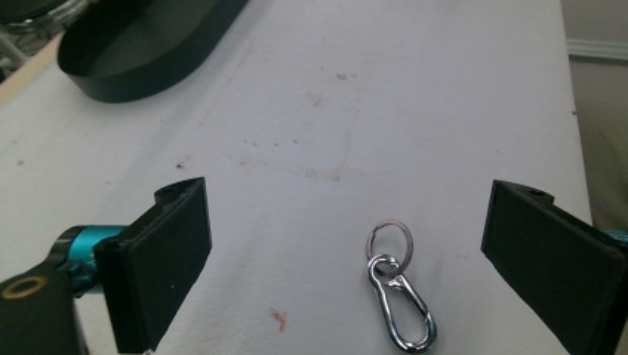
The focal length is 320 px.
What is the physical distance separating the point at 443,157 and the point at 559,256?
14.3 centimetres

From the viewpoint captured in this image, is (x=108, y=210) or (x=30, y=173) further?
(x=30, y=173)

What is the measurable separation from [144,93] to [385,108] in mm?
216

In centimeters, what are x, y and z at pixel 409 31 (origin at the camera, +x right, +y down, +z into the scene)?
(8.5, -13.0, 28.4)

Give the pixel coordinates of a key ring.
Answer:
[396, 292]

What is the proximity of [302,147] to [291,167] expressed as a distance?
0.02m

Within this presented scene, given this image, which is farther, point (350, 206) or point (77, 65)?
point (77, 65)

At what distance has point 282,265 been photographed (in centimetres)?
18.6

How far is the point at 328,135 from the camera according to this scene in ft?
0.77

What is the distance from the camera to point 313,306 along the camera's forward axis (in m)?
0.17

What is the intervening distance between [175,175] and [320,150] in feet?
0.36

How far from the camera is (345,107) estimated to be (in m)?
0.25

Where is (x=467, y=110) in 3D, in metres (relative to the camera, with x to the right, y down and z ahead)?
(0.108, -0.048, 0.226)

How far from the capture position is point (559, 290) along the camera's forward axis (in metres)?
0.07

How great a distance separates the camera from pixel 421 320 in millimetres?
159

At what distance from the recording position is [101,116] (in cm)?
29.2

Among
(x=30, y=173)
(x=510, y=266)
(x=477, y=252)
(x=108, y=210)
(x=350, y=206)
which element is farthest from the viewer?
(x=30, y=173)

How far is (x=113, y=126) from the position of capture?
0.28m
